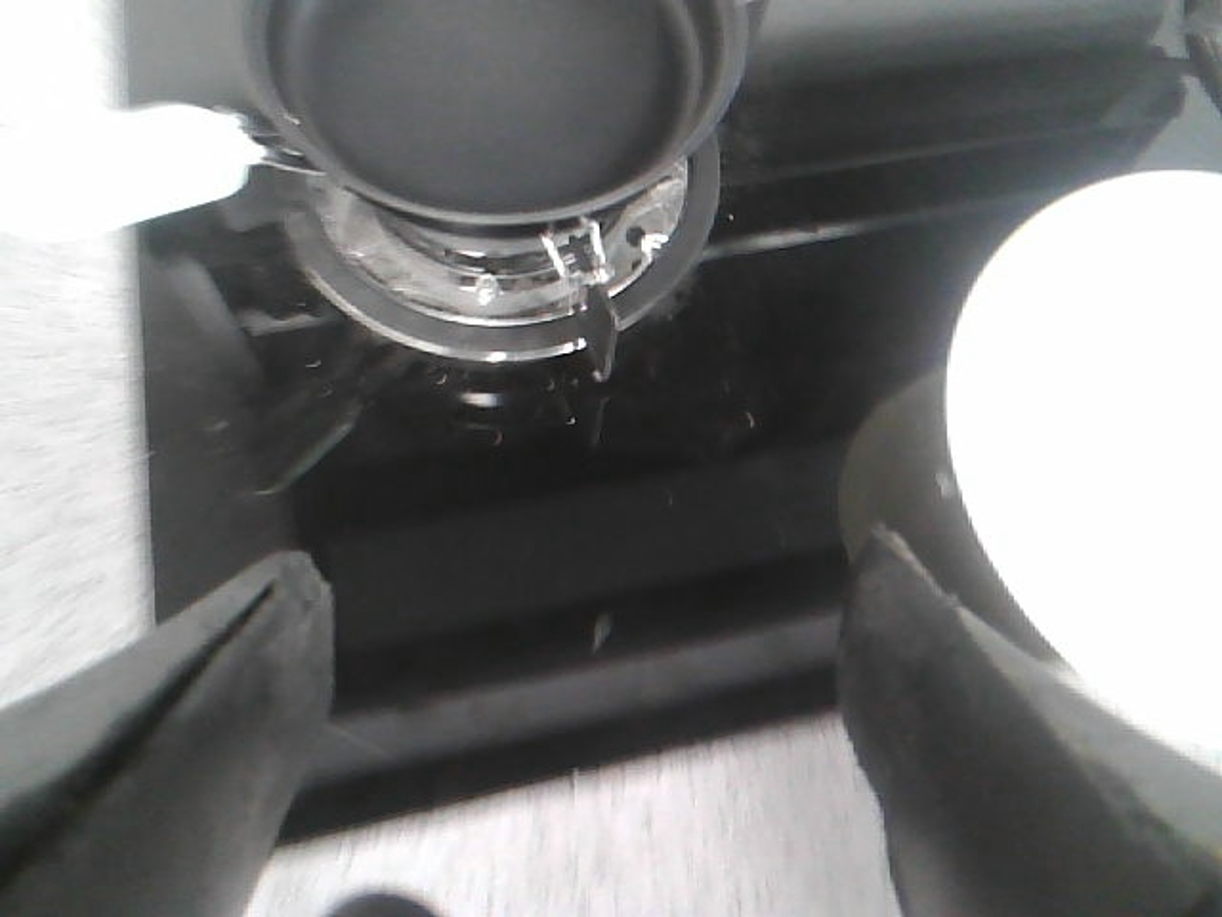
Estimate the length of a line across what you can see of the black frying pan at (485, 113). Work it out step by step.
Real size ≈ 14.5 cm
Edge pixels: (266, 112), (722, 112)
Size in pixels = 722 - 266 = 456 px
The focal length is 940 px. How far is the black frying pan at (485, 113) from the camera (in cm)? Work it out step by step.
Distance from the camera = focal length · real size / size in pixels = 940 · 14.5 / 456 = 29.9 cm
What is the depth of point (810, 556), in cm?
34.0
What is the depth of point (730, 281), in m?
0.38
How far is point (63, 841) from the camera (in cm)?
6.4
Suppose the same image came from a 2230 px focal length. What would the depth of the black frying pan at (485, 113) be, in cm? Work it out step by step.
Distance from the camera = focal length · real size / size in pixels = 2230 · 14.5 / 456 = 70.9 cm
